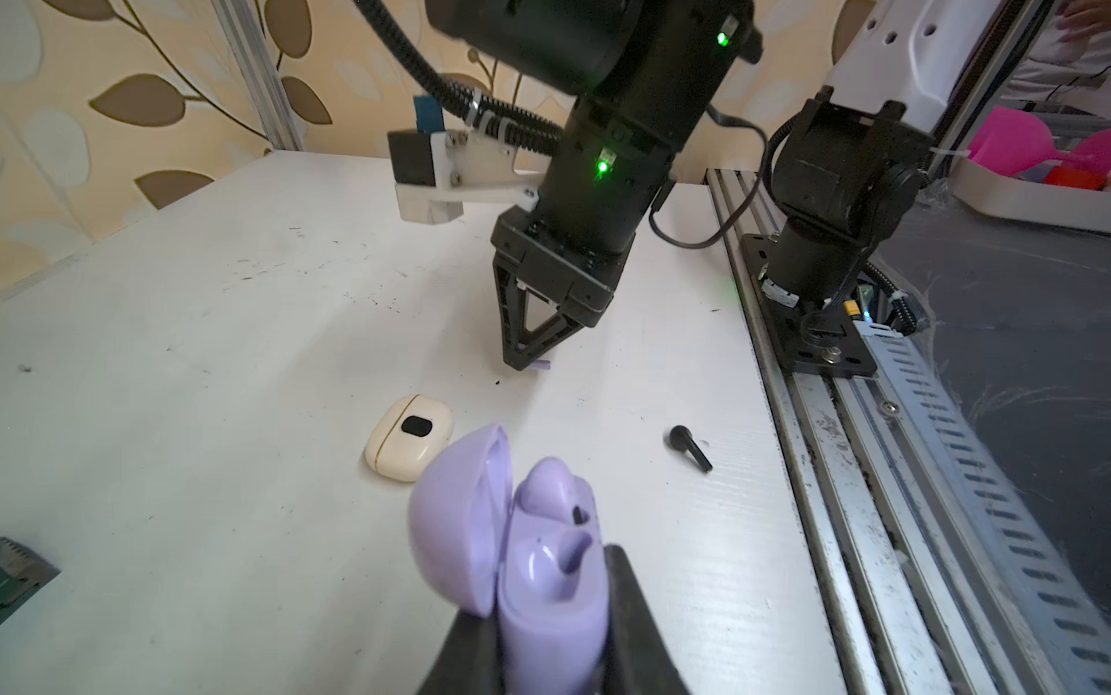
How far apart are the lilac charging case seen at x=488, y=551 and the seated lilac earbud seen at x=545, y=493 in real space, point to point? Answer in centimeters. Leave out the unit.
2.0
Do you know how wide the seated lilac earbud seen at x=545, y=493 is? Answer in centimeters. Leave out the unit.
1.2
